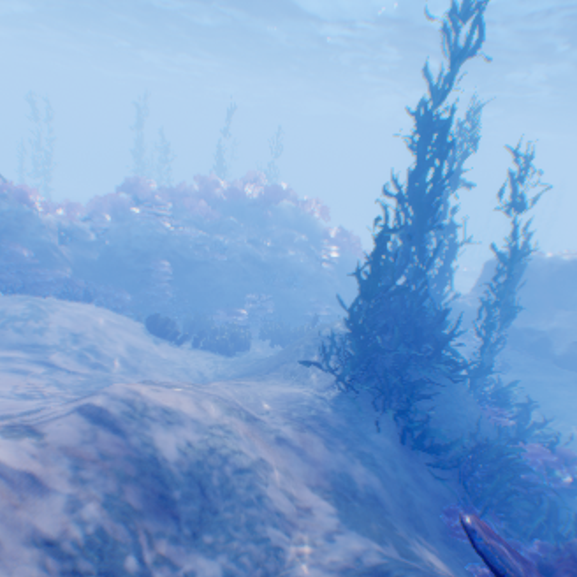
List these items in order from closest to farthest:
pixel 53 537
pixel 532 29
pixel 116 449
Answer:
pixel 53 537
pixel 116 449
pixel 532 29

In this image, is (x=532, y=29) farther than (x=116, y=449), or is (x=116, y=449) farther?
(x=532, y=29)

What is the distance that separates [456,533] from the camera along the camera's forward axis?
8.40 m

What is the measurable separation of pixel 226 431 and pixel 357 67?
134 ft

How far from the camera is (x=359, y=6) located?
93.6 ft

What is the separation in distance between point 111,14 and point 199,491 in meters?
40.3

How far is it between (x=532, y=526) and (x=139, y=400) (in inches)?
313

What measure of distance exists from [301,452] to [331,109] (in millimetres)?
67235

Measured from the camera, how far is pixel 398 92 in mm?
50340

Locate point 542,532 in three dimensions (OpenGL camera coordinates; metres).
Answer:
(4.50, -4.37, -9.68)

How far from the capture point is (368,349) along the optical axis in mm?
9973

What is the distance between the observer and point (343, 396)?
30.6 ft

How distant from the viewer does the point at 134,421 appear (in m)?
5.30

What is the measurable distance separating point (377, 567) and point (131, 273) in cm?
1499

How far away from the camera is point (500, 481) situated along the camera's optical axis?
928 cm

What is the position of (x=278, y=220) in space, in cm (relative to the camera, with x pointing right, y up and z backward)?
(-46, 255, -2365)

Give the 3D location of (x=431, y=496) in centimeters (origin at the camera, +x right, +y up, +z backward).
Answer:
(228, -337, -873)

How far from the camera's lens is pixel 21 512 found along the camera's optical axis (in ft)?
12.7

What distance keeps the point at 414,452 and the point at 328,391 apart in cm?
176

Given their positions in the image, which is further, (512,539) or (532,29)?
(532,29)

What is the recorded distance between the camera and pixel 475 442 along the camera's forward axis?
9913 millimetres

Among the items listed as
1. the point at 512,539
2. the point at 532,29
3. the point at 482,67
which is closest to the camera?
the point at 512,539

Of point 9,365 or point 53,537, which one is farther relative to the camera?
point 9,365
